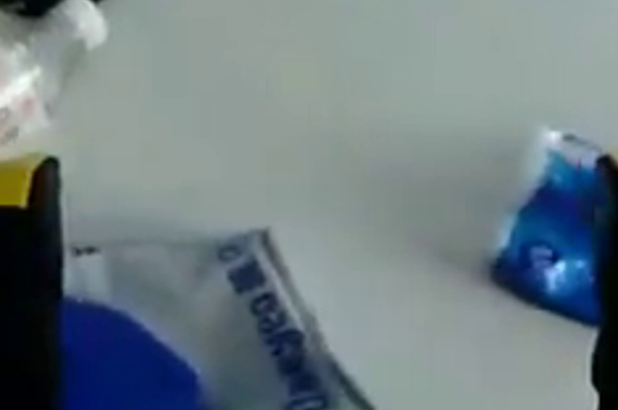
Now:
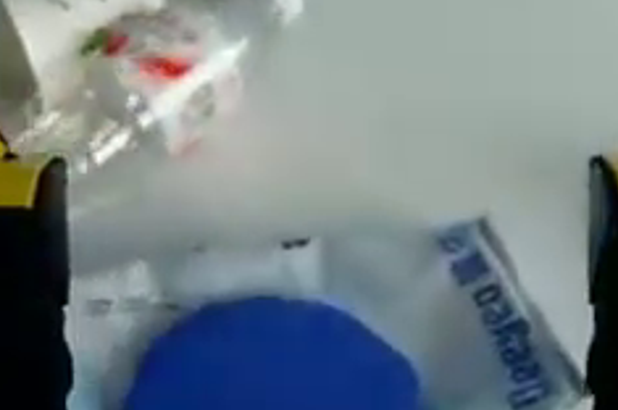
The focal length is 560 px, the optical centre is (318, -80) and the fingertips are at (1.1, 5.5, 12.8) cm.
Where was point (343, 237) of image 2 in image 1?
[129, 245]
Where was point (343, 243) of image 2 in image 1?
[128, 250]
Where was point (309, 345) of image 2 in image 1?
[100, 349]
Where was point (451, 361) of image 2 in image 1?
[229, 368]
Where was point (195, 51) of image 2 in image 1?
out of view
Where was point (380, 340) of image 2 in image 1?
[163, 346]
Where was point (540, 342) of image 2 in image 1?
[314, 353]
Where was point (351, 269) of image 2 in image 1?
[136, 276]
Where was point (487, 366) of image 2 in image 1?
[264, 375]
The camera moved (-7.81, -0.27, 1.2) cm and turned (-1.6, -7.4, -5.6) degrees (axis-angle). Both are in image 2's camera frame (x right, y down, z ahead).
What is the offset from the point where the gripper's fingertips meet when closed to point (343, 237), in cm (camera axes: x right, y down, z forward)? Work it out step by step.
Same point in image 1: (129, 245)
Lens distortion: too large to triangulate
Depth by eye ≈ 20.4 cm
Right of the camera ≈ 1.0 cm
Down from the camera ≈ 13.1 cm
Offset = (right, down, depth) − fingertips = (1.0, 13.1, 20.4) − (1.1, 5.5, 12.8) = (-0.1, 7.6, 7.6) cm
Between the fingers? no
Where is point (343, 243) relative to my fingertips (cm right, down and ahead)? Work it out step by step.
Same point in image 1: (128, 250)
Lens distortion: too large to triangulate
Depth by eye ≈ 20.2 cm
Right of the camera ≈ 1.0 cm
Down from the camera ≈ 13.3 cm
Offset = (right, down, depth) − fingertips = (1.0, 13.3, 20.2) − (1.1, 5.5, 12.8) = (-0.1, 7.8, 7.4) cm
Between the fingers? no
